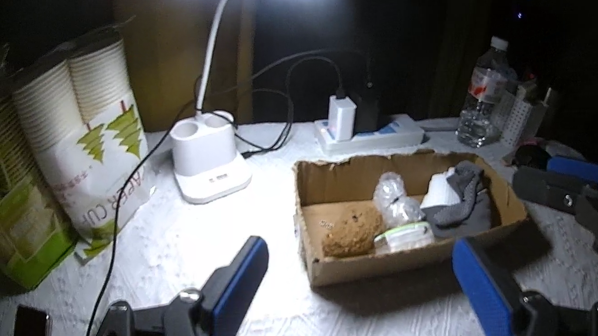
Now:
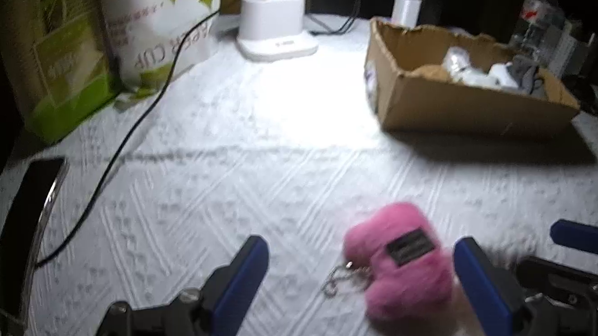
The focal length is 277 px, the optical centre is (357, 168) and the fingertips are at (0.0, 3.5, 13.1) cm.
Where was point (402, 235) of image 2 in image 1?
out of view
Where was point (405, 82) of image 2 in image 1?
[322, 265]
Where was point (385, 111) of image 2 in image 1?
[311, 275]
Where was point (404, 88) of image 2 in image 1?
[321, 267]
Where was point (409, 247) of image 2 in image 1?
out of view
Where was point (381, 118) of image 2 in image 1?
[309, 278]
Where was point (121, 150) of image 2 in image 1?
[94, 314]
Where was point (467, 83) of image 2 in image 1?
[390, 248]
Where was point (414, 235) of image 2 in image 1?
out of view
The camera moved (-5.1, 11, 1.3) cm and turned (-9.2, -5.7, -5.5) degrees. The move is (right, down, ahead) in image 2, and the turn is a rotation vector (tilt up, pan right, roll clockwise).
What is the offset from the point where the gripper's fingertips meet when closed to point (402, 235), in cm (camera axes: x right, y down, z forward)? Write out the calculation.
In image 1: out of view, so can't triangulate
Depth: about 15.1 cm
Right of the camera: about 2.5 cm
Down from the camera: about 3.8 cm
Offset = (right, down, depth) - fingertips = (2.5, 3.8, 15.1) - (0.0, 3.5, 13.1) = (2.5, 0.3, 2.0) cm
Between the fingers? no
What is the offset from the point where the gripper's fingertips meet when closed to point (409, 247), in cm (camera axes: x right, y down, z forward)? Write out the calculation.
In image 1: out of view, so can't triangulate
Depth: about 14.7 cm
Right of the camera: about 2.9 cm
Down from the camera: about 4.4 cm
Offset = (right, down, depth) - fingertips = (2.9, 4.4, 14.7) - (0.0, 3.5, 13.1) = (2.9, 0.9, 1.6) cm
Between the fingers? maybe
